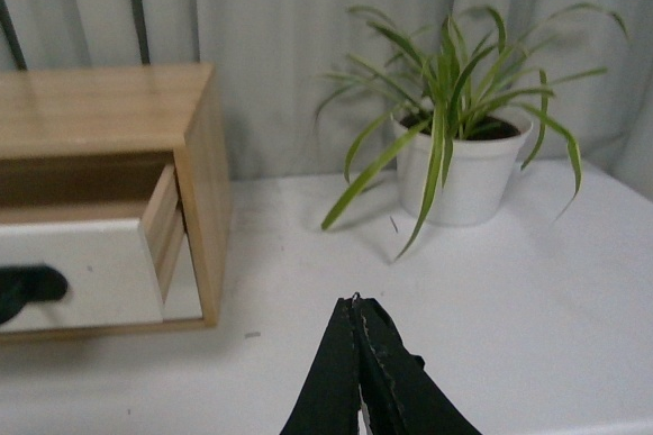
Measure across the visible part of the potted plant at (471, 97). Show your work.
Actual size ≈ 29.2 cm
Edges: (470, 9), (473, 223)
Size in the image = √((473 − 470)² + (223 − 9)²) = 214 px
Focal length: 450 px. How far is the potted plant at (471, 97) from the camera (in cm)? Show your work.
Depth = focal length × actual size ÷ size in the image = 450 × 29.2 ÷ 214 = 61.4 cm
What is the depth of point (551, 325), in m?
0.459
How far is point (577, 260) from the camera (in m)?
0.547
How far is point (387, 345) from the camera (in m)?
0.081
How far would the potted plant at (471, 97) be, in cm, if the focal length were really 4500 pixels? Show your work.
Depth = focal length × actual size ÷ size in the image = 4500 × 29.2 ÷ 214 = 614.0 cm
